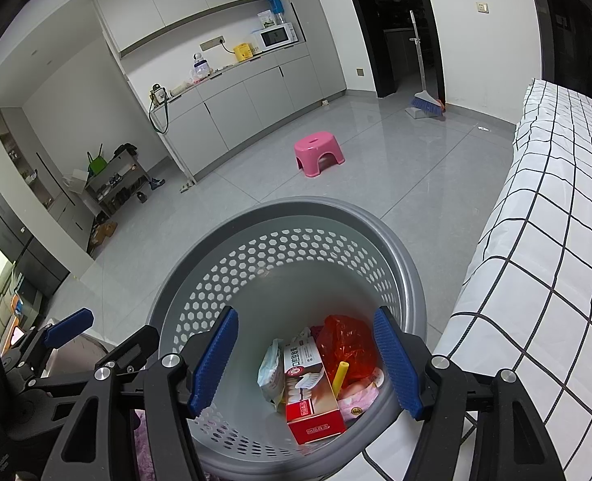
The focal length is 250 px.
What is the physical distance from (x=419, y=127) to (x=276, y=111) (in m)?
1.383

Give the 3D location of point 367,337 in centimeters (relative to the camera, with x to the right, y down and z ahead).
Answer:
(9.7, 13.2, 31.2)

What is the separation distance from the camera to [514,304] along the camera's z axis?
0.099 m

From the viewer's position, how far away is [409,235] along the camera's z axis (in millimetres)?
1060

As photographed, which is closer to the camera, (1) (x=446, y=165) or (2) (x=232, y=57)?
(1) (x=446, y=165)

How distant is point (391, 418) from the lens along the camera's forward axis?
0.339 ft

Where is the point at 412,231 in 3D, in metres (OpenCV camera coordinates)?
(0.538, -0.047, 1.068)

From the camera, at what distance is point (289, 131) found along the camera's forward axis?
2273mm

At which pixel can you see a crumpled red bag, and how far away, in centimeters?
(347, 344), 30.9 centimeters

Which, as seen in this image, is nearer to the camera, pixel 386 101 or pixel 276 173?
pixel 276 173

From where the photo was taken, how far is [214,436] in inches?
6.30

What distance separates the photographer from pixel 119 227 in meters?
2.335

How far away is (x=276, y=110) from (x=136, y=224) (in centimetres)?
181.5

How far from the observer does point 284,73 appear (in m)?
2.103

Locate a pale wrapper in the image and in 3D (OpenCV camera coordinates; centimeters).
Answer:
[271,373], at (-3.7, 18.7, 31.8)

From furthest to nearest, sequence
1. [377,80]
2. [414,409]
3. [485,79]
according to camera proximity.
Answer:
[377,80]
[485,79]
[414,409]

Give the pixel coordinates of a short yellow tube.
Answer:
(340, 376)

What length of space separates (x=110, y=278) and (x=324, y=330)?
2160 mm

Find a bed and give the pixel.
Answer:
(556, 228)

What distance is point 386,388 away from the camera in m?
0.114

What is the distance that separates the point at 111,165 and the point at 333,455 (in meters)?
3.782
